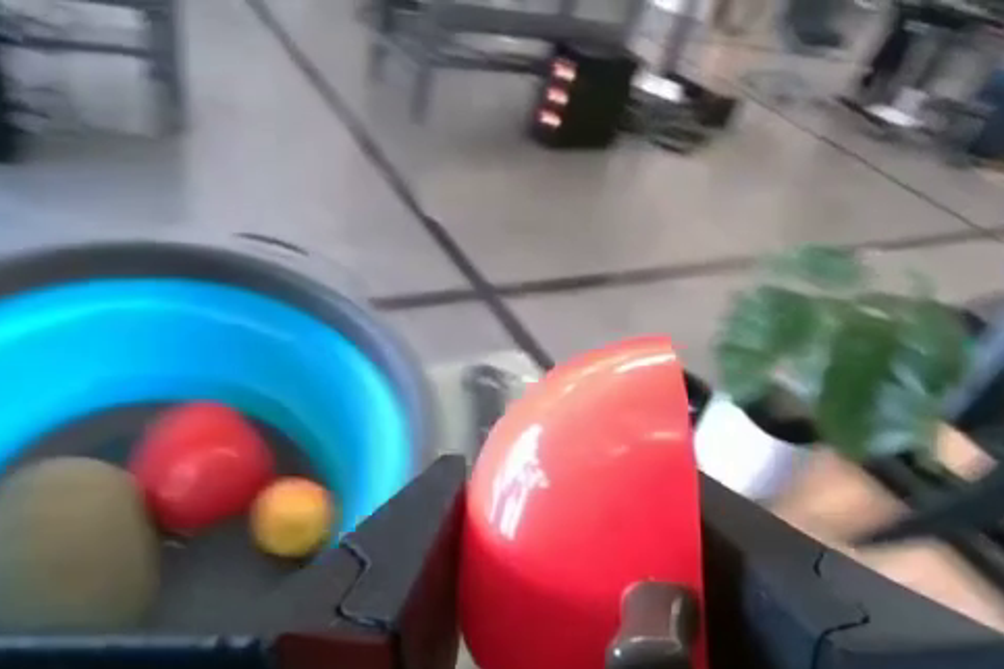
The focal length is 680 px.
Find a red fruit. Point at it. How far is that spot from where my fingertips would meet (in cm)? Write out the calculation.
Where the fingertips would meet: pixel (554, 497), depth ≈ 11.0 cm
Red fruit: pixel (204, 460), depth ≈ 28.2 cm
Ahead = object depth − fingertip depth = 28.2 − 11.0 = 17.2 cm
Right of the fingertips ≈ -13.1 cm
Down from the fingertips ≈ 1.5 cm
Straight-line distance = √(ahead² + right² + down²) = √(17.2² + (-13.1)² + 1.5²) = 21.7 cm
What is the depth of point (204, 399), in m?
0.309
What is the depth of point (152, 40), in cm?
276.5
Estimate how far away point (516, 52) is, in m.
3.788
